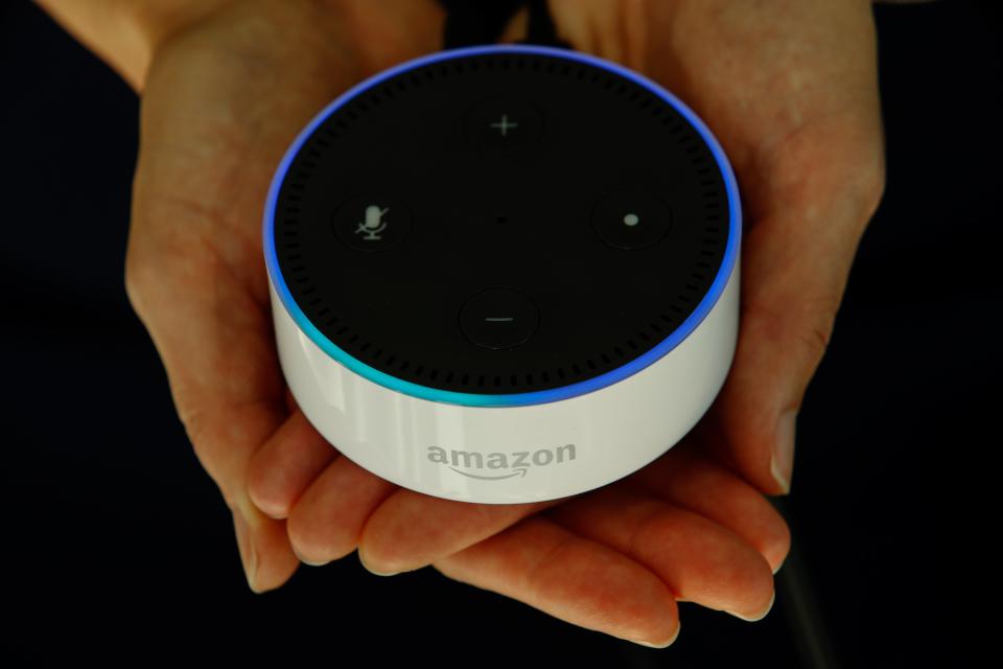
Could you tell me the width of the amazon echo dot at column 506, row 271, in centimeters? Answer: 8.4 centimeters
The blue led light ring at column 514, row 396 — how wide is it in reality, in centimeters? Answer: 8.3 centimeters
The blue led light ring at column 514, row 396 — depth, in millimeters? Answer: 340 millimeters
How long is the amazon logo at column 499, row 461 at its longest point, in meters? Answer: 0.025 meters
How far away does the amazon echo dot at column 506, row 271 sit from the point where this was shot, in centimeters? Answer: 35.7 centimeters
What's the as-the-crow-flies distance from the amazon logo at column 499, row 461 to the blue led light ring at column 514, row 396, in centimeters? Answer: 1.5 centimeters
